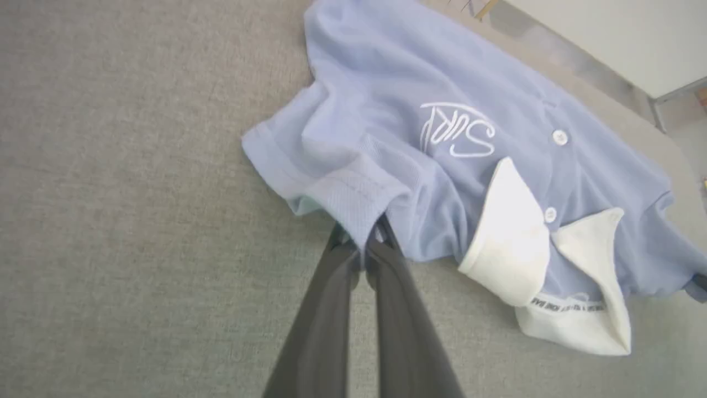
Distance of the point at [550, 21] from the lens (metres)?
0.958 metres

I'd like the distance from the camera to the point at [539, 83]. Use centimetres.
21.4 centimetres

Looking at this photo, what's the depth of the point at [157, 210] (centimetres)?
13.5 centimetres

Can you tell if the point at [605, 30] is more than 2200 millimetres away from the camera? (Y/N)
N

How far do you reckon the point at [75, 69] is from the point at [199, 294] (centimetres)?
13.9 centimetres

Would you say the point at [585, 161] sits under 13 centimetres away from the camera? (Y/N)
N

